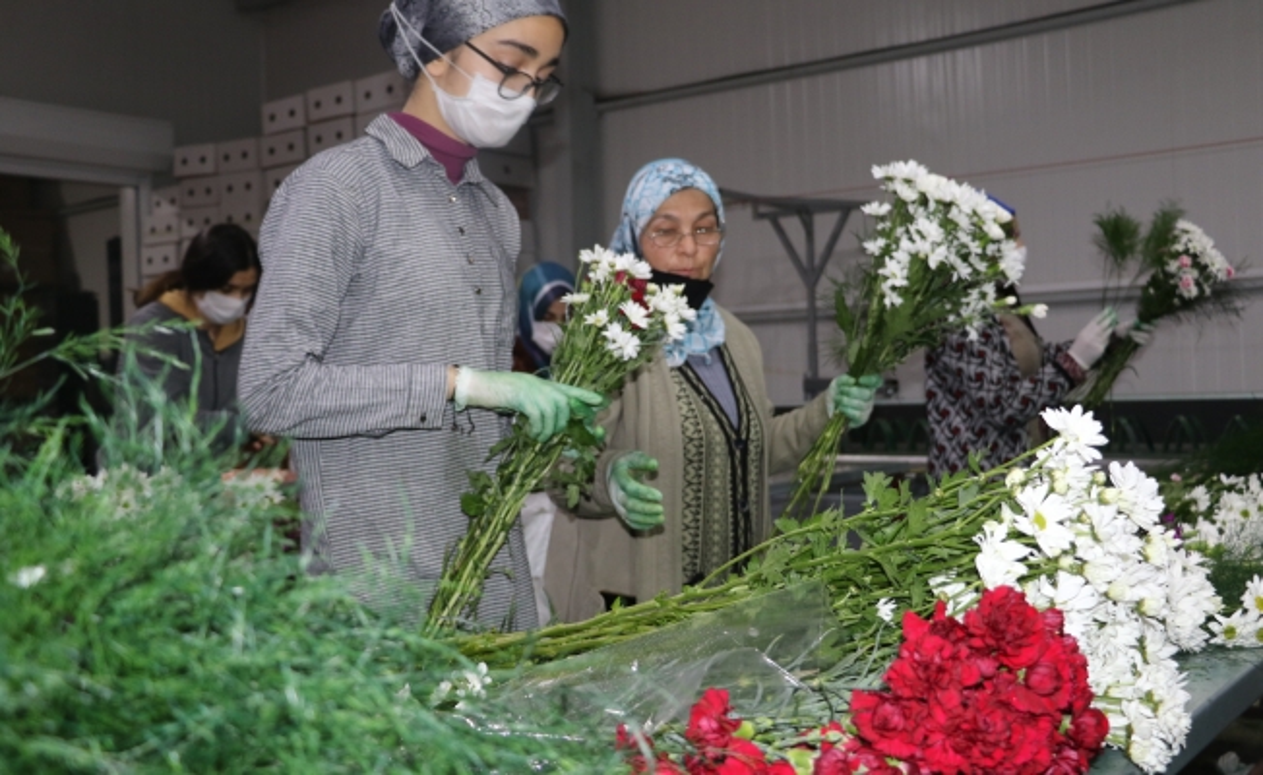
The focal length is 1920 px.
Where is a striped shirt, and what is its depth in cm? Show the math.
Location: (386, 361)
Endpoints: (370, 124), (409, 617)
Apparent span = √((409 - 370)² + (617 - 124)²) = 495 px
Real span ≈ 63.3 cm
Depth = focal length × real span / apparent span = 1920 × 63.3 / 495 = 245.5 cm
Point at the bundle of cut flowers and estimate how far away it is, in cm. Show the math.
Location: (587, 363)
Endpoints: (432, 630), (649, 270)
Apparent span = √((649 - 432)² + (630 - 270)²) = 420 px
Real span ≈ 55.2 cm
Depth = focal length × real span / apparent span = 1920 × 55.2 / 420 = 252.3 cm
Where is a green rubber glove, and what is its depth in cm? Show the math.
Location: (525, 398)
Endpoints: (456, 384), (593, 413)
Apparent span = √((593 - 456)² + (413 - 384)²) = 140 px
Real span ≈ 17.5 cm
Depth = focal length × real span / apparent span = 1920 × 17.5 / 140 = 240.0 cm
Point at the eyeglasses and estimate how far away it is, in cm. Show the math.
Location: (522, 82)
Endpoints: (465, 43), (554, 97)
Apparent span = √((554 - 465)² + (97 - 43)²) = 104 px
Real span ≈ 14.3 cm
Depth = focal length × real span / apparent span = 1920 × 14.3 / 104 = 264.0 cm
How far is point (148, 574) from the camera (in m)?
1.485
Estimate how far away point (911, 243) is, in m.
3.175
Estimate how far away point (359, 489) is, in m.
2.456
